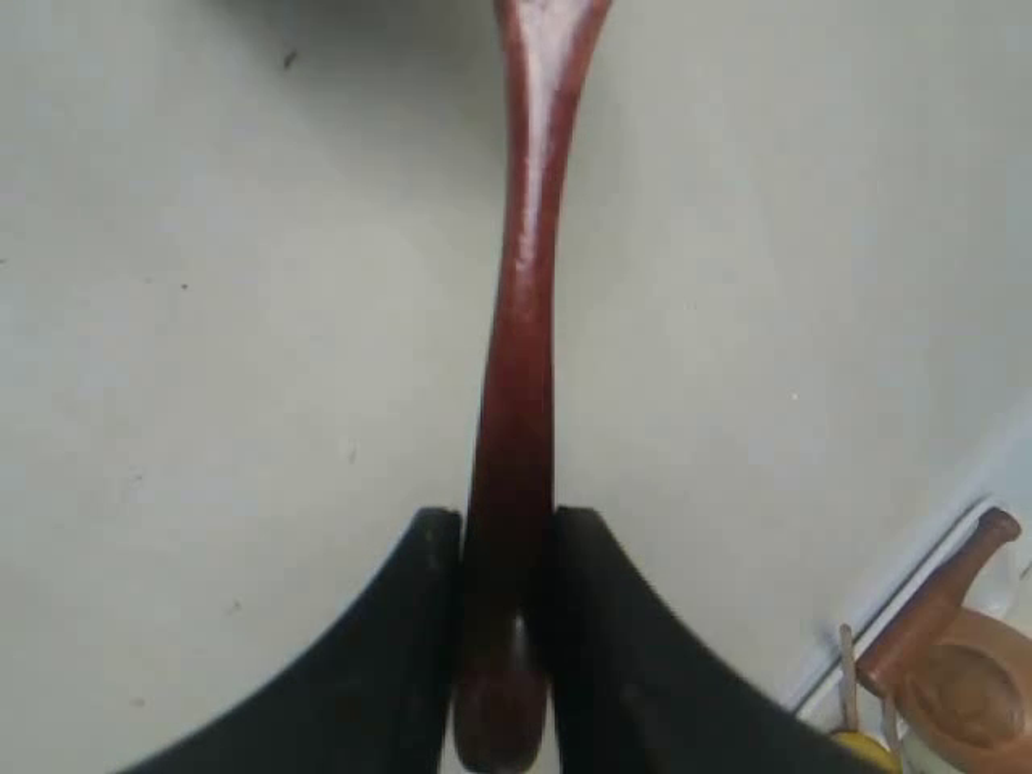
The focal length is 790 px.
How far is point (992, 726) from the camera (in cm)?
54.4
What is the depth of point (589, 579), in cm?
9.3
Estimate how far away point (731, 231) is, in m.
0.301
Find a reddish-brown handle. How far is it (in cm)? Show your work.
Location: (919, 624)
Edge pixels: (866, 688), (1008, 516)
Size in pixels = sqrt((1008 - 866)**2 + (688 - 516)**2) = 223 px
True size ~ 14.5 cm
Distance = focal length * true size / size in pixels = 790 * 14.5 / 223 = 51.4 cm
